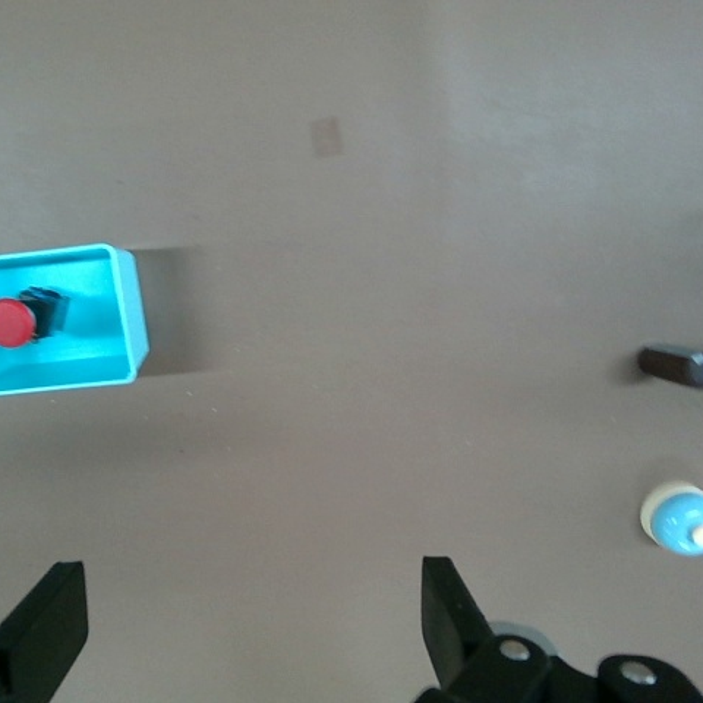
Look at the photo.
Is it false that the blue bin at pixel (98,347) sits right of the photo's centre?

yes

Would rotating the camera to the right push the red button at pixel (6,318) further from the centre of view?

yes

